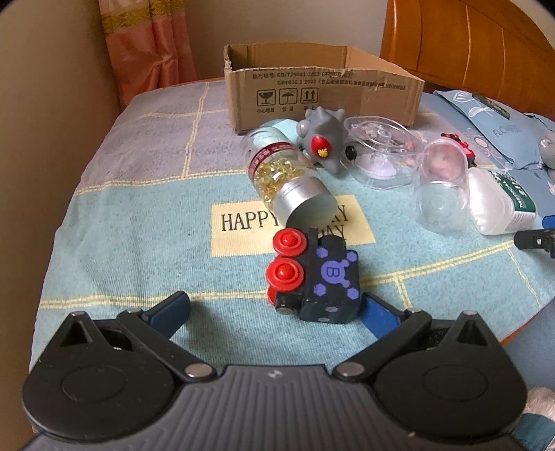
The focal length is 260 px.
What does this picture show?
A black gripper reaches toward a small black and red object on a cloth-covered table, with clear containers, a jar, a grey toy and a cardboard box behind it.

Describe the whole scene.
A table covered with a light blue cloth with yellowish stitching holds a cardboard box at the back and a cluster of small items, including clear containers, a grey toy and a jar lying on its side. A small black and red object with blue markings sits near the front, between the two black fingers of a gripper. An orange curtain hangs at the upper left, and a brown chair or sofa back is at the upper right.

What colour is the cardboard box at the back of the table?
Brown.

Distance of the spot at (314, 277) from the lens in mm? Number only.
131

